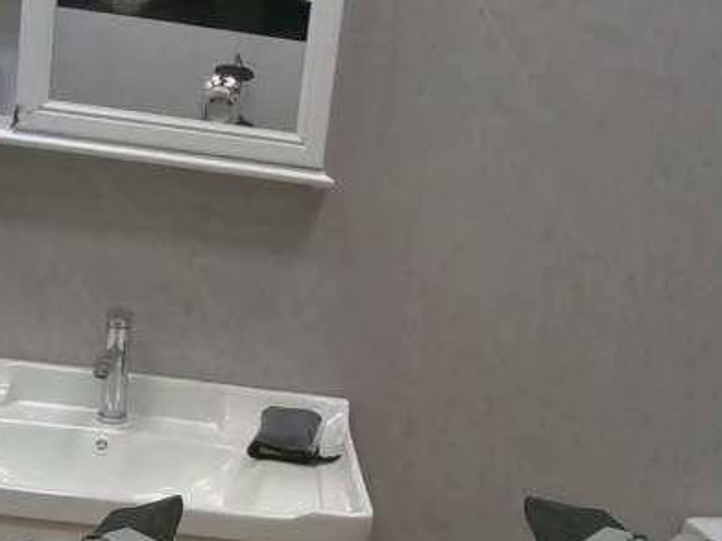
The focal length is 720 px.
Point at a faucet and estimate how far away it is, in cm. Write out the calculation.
Pixel: (113, 359)
Edges: (108, 423), (114, 309)
Size in pixels = √((114 - 108)² + (423 - 309)²) = 114 px
Actual size ≈ 19.6 cm
Distance = focal length · actual size / size in pixels = 720 · 19.6 / 114 = 123.8 cm
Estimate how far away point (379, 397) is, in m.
1.311
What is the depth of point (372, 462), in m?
1.324
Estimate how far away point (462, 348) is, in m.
1.300
